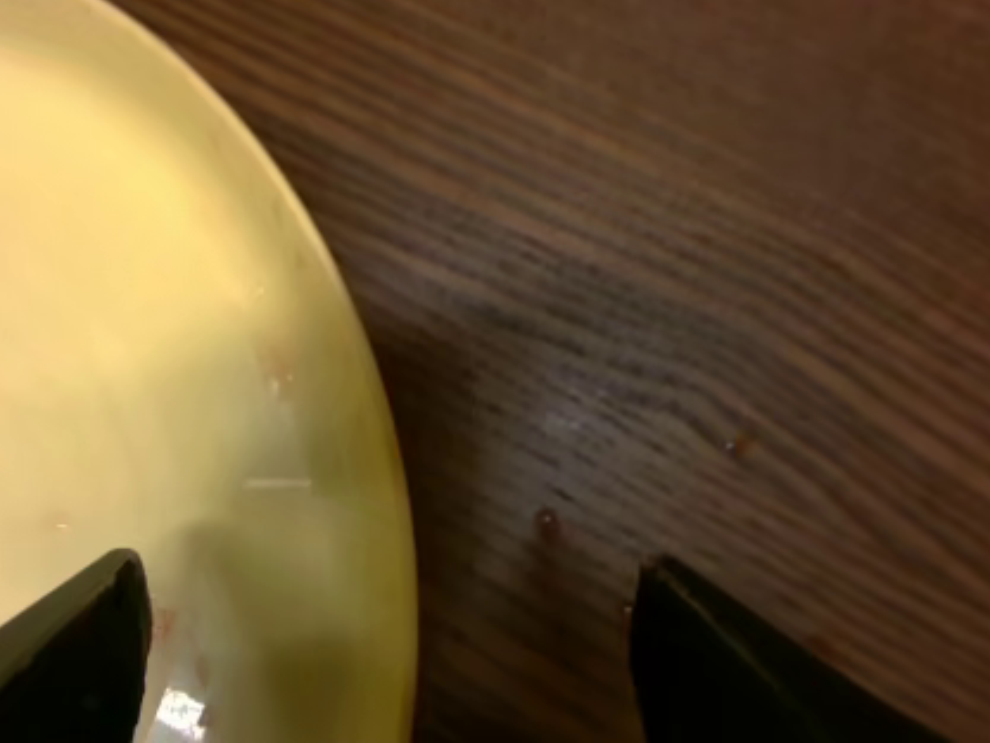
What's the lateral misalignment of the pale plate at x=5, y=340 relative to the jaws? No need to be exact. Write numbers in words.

left by seven centimetres

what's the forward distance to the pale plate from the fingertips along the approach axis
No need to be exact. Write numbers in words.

five centimetres

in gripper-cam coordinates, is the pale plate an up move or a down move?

up

